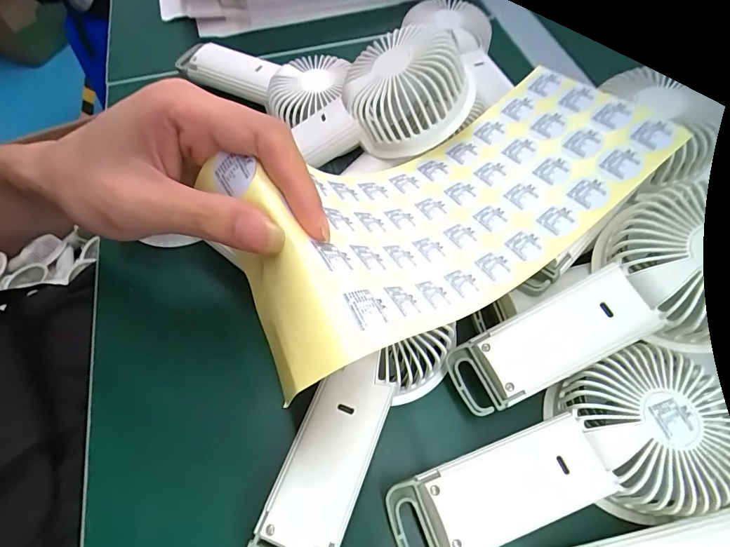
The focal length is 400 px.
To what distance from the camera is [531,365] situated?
0.687ft

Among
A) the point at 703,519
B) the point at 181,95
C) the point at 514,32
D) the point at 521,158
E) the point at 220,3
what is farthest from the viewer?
the point at 514,32

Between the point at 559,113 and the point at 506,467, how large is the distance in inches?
8.47

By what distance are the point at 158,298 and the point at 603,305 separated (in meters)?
0.275

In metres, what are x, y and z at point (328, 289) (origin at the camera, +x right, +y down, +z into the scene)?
(-0.014, 0.006, 0.152)

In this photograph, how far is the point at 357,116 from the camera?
0.265 meters

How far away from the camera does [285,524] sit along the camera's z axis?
187 millimetres

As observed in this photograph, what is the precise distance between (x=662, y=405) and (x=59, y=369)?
0.404m

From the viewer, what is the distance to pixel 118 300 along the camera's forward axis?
0.910 ft

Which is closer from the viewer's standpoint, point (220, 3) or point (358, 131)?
point (358, 131)

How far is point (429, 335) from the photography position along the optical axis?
0.214m

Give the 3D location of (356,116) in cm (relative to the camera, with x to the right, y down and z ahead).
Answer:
(-0.5, -10.3, 26.5)

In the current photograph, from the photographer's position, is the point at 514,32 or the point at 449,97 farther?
the point at 514,32

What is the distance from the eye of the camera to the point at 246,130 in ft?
0.530

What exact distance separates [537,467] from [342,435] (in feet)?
0.315

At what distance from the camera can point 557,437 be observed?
20.0cm

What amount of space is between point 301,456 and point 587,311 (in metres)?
0.163

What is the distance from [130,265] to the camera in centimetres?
28.7

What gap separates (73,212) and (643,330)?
10.65 inches

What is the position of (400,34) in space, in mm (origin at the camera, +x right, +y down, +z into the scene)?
(22, -150, 252)

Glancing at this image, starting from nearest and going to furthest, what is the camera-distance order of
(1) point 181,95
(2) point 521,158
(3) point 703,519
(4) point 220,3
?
(1) point 181,95 → (3) point 703,519 → (2) point 521,158 → (4) point 220,3

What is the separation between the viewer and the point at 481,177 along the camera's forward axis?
10.20 inches

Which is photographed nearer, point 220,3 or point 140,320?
point 140,320
